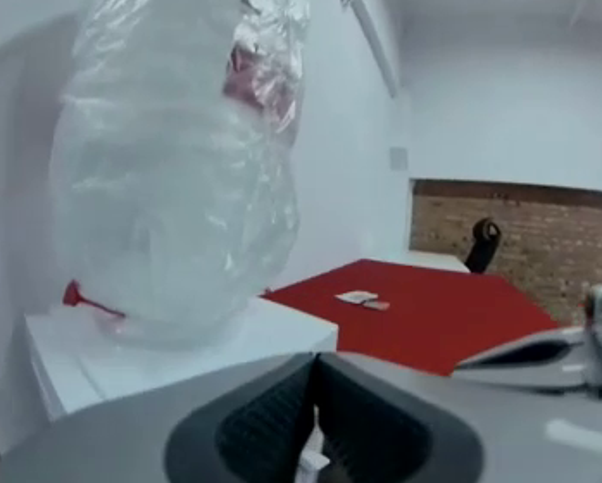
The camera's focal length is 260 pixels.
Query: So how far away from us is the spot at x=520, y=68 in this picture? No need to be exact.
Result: The camera is 1512 mm from the spot at x=520, y=68.
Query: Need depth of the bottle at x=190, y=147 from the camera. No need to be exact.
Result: It's 173 mm away.
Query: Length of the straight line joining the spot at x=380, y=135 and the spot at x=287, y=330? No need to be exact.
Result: Best guess: 1703 mm.
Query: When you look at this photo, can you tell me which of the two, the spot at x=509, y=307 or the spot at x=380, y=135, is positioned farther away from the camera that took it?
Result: The farther one is the spot at x=380, y=135.
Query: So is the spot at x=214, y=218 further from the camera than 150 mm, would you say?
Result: Yes.
